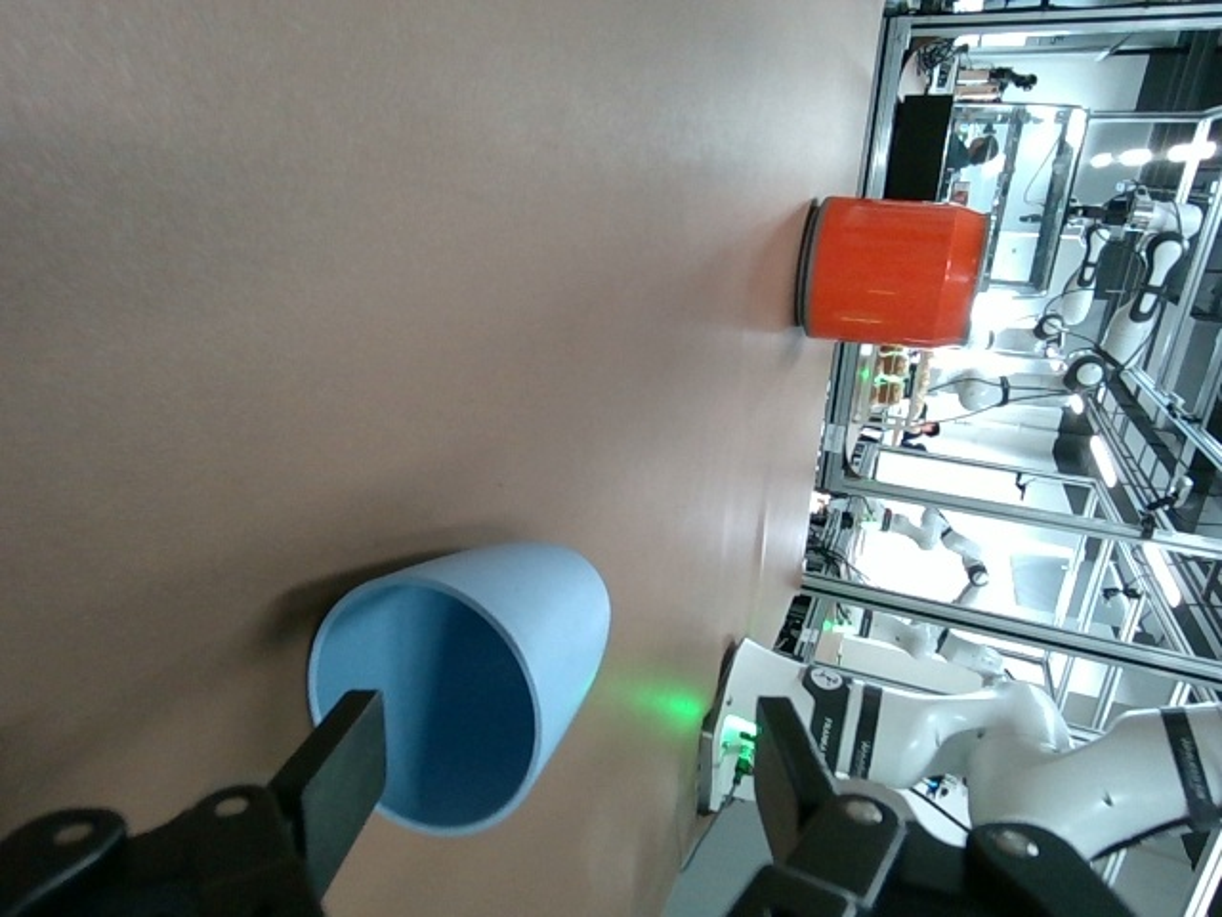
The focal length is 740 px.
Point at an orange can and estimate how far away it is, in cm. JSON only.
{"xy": [888, 268], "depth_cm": 89.7}
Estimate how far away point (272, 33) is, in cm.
17.6
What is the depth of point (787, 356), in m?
0.965
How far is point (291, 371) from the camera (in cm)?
19.9
